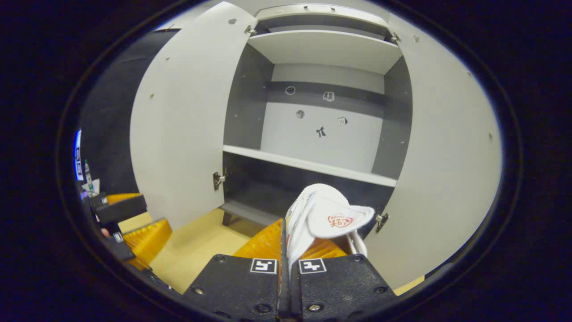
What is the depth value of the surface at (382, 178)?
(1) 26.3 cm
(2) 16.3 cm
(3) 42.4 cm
(1) 26.3 cm

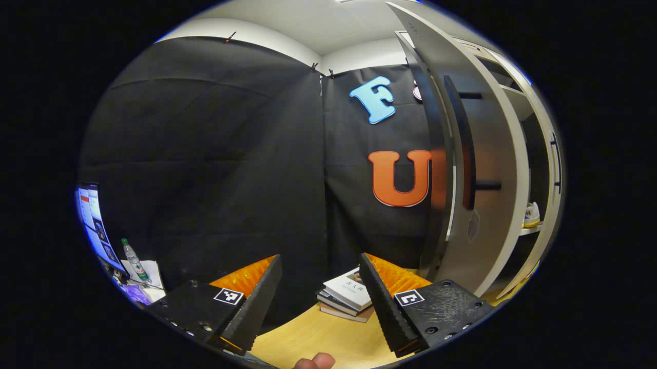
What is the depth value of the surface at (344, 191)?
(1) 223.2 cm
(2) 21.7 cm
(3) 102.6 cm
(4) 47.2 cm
(3) 102.6 cm

